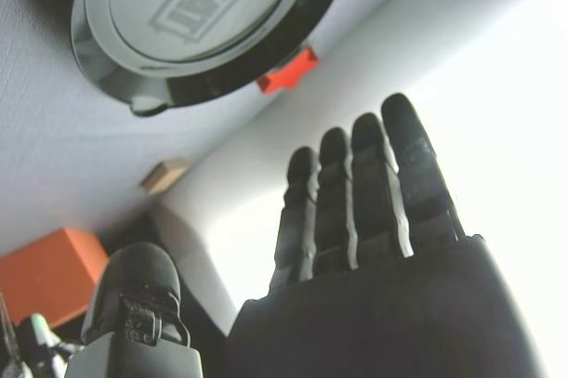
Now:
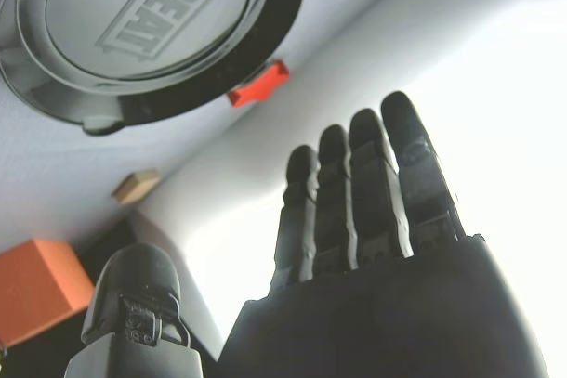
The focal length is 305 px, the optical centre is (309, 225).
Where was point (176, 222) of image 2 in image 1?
[199, 212]
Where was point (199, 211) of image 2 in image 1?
[222, 201]
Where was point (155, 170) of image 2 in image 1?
[183, 159]
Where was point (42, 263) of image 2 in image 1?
[73, 251]
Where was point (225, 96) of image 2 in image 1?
[256, 81]
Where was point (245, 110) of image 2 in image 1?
[273, 98]
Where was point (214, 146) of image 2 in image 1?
[238, 136]
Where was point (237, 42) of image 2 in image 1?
[274, 25]
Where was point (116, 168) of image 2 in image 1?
[148, 156]
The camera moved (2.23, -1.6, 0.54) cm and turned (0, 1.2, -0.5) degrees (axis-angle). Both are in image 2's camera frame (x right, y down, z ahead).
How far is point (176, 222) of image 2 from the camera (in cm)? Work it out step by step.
Match in image 1: (199, 212)
Lens distortion: small
Corrected for the turn = (199, 212) rotated by (0, -1.2, 0.5) degrees = (192, 211)
Parallax in x = 192 − 176 = 16 px
Pixels from centre = 192 − 309 = -117 px
Depth = (focal length × move right − pixels from centre × move ahead) / parallax = (305 × 2.23 − (-117) × 0.54) / 16 = (680.15 − (-63.18)) / 16 = 743.33 / 16 = 46.5 cm
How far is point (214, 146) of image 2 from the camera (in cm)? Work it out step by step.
Match in image 1: (238, 136)
Lens distortion: small
Corrected for the turn = (238, 136) rotated by (0, -1.2, 0.5) degrees = (232, 135)
Parallax in x = 232 − 214 = 18 px
Pixels from centre = 232 − 309 = -77 px
Depth = (focal length × move right − pixels from centre × move ahead) / parallax = (305 × 2.23 − (-77) × 0.54) / 18 = (680.15 − (-41.58)) / 18 = 721.73 / 18 = 40.1 cm
